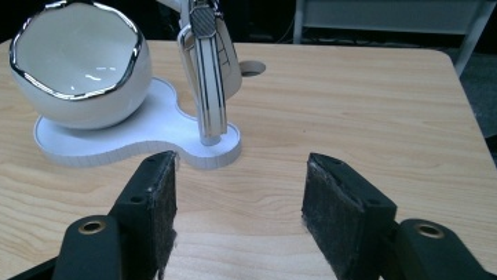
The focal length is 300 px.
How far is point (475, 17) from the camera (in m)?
1.261
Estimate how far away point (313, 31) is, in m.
1.937
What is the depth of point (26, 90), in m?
0.273
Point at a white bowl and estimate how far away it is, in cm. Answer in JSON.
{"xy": [81, 60], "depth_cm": 34.2}
